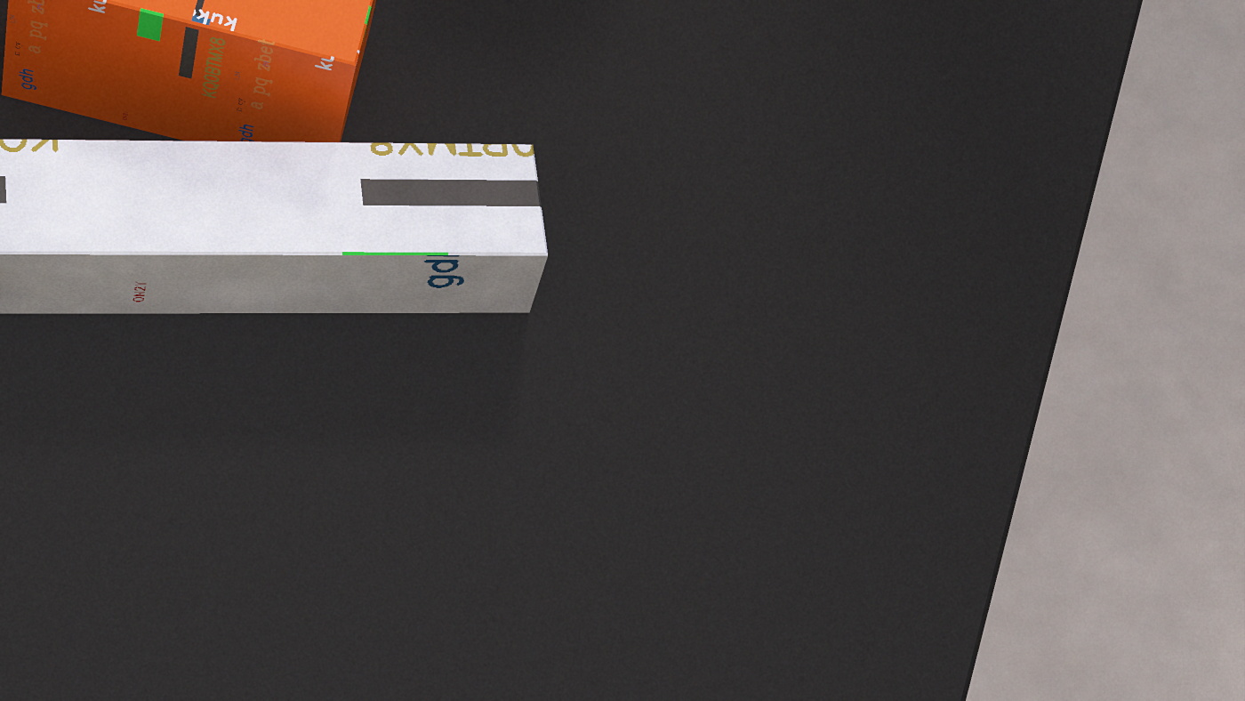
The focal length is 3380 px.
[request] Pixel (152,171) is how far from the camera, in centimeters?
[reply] 114.8
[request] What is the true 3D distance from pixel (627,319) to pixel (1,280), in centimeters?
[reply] 22.1
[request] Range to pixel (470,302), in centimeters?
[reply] 118.3
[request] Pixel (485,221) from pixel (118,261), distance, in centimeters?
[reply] 12.7
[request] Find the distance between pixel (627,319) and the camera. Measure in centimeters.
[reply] 120.1
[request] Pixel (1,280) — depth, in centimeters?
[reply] 113.3
